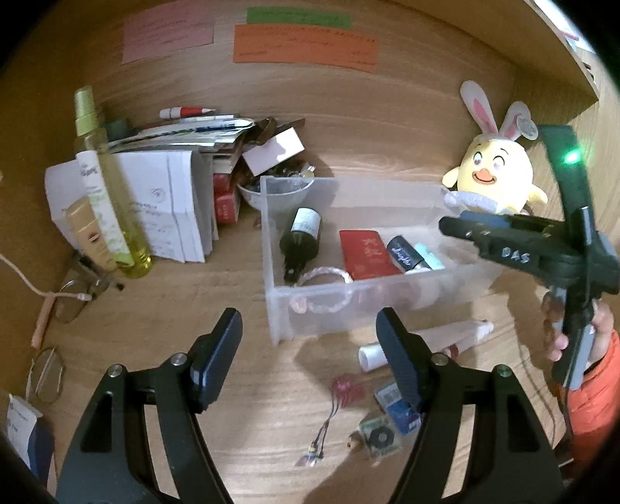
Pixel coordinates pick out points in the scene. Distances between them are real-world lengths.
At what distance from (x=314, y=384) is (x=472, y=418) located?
0.507 feet

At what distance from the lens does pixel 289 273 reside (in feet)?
0.73

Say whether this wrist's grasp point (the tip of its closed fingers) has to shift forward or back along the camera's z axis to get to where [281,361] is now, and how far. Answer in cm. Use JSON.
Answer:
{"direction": "forward", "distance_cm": 5.4}

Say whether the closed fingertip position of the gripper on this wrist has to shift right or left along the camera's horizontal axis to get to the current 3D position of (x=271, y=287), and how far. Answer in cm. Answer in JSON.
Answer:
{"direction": "left", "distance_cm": 2.3}

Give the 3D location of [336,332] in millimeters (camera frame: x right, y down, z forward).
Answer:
(24, 75, 208)

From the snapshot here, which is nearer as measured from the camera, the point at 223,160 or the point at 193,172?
the point at 193,172

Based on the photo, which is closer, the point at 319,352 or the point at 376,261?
the point at 319,352

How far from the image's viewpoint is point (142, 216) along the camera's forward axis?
213 millimetres

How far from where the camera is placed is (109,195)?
0.535 feet

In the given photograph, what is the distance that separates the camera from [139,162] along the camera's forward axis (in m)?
0.17

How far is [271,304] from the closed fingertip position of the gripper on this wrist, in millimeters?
29

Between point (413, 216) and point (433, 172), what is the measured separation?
158 mm

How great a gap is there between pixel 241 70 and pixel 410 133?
0.29 m

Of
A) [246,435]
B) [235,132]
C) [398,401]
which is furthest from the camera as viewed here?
[235,132]

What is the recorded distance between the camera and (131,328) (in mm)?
181

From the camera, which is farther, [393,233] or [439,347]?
[393,233]

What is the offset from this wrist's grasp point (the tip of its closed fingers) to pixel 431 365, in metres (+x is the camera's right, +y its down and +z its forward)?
(0.043, 0.005, -0.062)

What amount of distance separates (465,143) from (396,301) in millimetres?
397

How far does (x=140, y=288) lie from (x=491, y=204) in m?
0.49

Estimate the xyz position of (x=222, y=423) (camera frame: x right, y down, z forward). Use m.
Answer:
(-0.067, 0.132, 0.137)

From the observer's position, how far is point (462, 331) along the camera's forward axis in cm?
19.6

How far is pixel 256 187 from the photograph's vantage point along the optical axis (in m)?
0.29

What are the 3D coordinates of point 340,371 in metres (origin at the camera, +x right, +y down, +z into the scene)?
(0.025, 0.102, 0.180)

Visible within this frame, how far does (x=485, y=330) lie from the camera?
0.19m

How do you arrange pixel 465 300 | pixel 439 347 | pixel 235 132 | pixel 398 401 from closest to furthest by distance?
pixel 398 401 < pixel 439 347 < pixel 235 132 < pixel 465 300

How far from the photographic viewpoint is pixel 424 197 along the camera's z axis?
31.0cm

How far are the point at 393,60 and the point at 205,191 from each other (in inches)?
13.11
